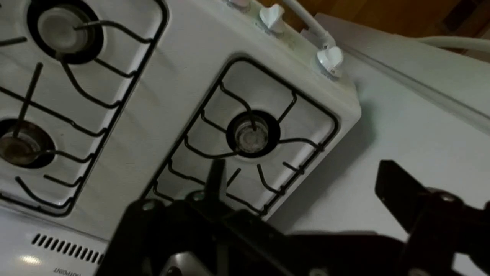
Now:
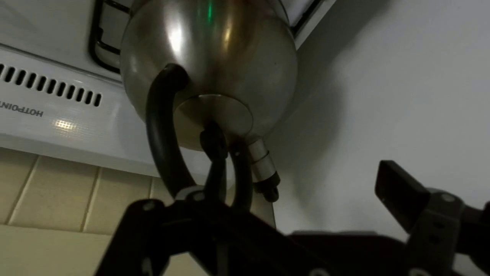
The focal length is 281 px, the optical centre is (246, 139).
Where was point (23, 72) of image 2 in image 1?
[74, 246]
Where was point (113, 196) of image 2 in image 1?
out of view
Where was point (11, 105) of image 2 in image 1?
[62, 270]
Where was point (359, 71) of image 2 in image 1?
hidden
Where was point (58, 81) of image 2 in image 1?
[94, 252]
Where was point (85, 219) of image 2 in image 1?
out of view
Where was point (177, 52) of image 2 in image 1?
[177, 259]
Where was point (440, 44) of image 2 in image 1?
hidden
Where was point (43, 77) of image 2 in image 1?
[85, 250]
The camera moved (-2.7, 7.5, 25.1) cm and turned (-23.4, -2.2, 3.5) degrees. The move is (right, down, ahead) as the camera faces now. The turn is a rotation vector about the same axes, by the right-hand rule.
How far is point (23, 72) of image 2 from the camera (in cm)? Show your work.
In image 1: (74, 246)
Lens distortion: small
With the camera's turn undone = (74, 246) rotated by (23.4, 2.2, -3.5) degrees = (103, 135)
Shift in x = 103 − 23 = 80 px
Pixels from centre = 103 − 246 = -143 px
Depth = (focal length × move right − pixels from centre × move ahead) / shift = (281 × (-2.7) − (-143) × 25.1) / 80 = (-758.7 − (-3589.3)) / 80 = 2830.6 / 80 = 35.4 cm
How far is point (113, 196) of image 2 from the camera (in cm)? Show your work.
In image 1: out of view, so can't triangulate
Depth by eye ≈ 43.3 cm
